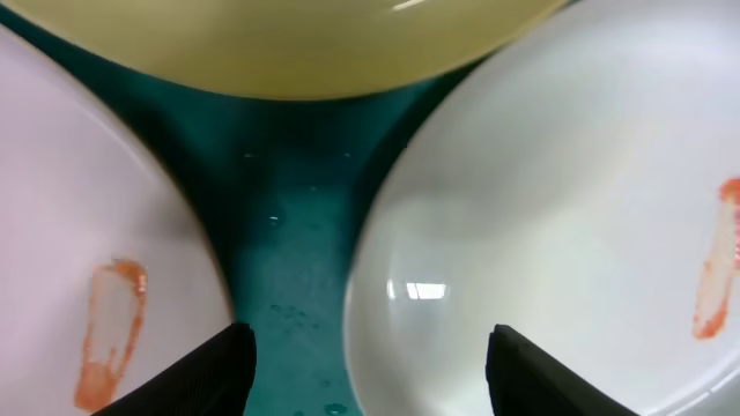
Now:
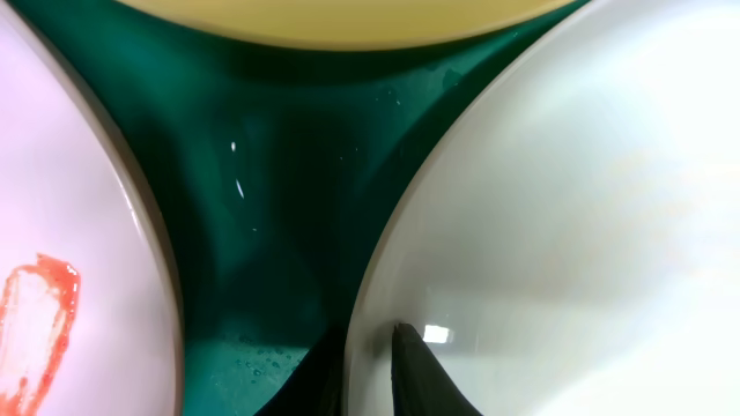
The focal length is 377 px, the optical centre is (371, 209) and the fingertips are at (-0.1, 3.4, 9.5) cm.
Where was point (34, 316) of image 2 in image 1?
[113, 303]
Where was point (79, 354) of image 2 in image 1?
[151, 327]
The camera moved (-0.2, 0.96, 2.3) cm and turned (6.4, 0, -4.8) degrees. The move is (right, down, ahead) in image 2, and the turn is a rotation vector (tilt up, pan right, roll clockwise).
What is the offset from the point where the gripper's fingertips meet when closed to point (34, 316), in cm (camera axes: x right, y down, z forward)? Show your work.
Same point in image 1: (113, 303)
Lens distortion: small
Without the rotation = (113, 303) rotated by (-6.4, 0, 4.8) degrees = (96, 326)
Parallax in x = 96 - 34 = 62 px
Pixels from centre = 96 - 371 = -275 px
Depth = (focal length × move right - pixels from centre × move ahead) / parallax = (377 × (-0.2) - (-275) × 2.3) / 62 = (-75.4 - (-632.5)) / 62 = 557.1 / 62 = 9.0 cm
Right of the camera ≈ -8.2 cm
Down from the camera ≈ 2.6 cm
From the fingertips = (right, down, depth) - fingertips = (-8.2, 2.6, 9.0) - (-0.1, 3.4, 9.5) = (-8.1, -0.8, -0.5) cm
Would the fingertips close on that exact spot? no
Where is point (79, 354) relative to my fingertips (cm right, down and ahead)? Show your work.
Same point in image 1: (151, 327)
Lens distortion: small
Without the rotation = (151, 327) rotated by (-6.4, 0, 4.8) degrees = (131, 355)
Parallax in x = 131 - 79 = 52 px
Pixels from centre = 131 - 371 = -240 px
Depth = (focal length × move right - pixels from centre × move ahead) / parallax = (377 × (-0.2) - (-240) × 2.3) / 52 = (-75.4 - (-552)) / 52 = 476.6 / 52 = 9.2 cm
Right of the camera = (x - centre x) × depth / focal length = (79 - 371) × 9.2 / 377 = -7.1 cm
Down from the camera = (y - centre y) × depth / focal length = (354 - 209) × 9.2 / 377 = 3.5 cm
From the fingertips = (right, down, depth) - fingertips = (-7.1, 3.5, 9.2) - (-0.1, 3.4, 9.5) = (-7.0, 0.1, -0.3) cm
Would the fingertips close on that exact spot? no
